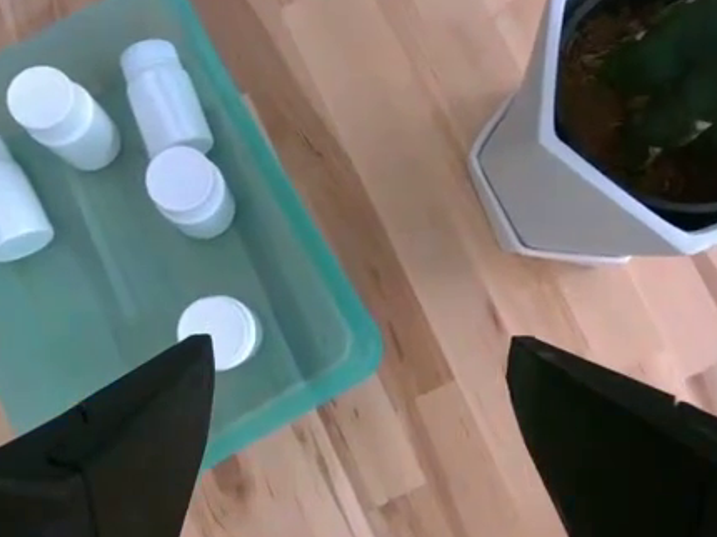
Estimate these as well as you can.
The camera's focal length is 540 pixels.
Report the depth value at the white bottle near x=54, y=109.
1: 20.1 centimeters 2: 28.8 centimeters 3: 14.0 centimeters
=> 2: 28.8 centimeters
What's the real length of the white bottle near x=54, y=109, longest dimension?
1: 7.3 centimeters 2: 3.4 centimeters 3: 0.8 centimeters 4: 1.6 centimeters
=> 1: 7.3 centimeters
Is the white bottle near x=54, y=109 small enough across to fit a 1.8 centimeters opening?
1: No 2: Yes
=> 1: No
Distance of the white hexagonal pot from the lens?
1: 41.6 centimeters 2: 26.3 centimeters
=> 2: 26.3 centimeters
